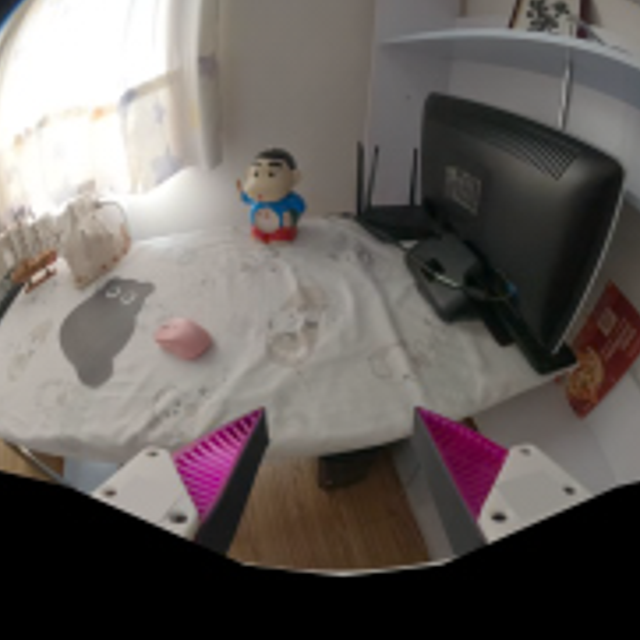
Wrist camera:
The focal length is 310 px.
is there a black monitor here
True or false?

True

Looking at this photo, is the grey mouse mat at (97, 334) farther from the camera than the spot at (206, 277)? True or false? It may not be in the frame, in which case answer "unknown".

False

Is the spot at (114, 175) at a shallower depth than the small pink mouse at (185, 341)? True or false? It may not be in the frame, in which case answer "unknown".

False

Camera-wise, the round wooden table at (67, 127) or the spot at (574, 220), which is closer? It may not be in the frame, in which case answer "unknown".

unknown

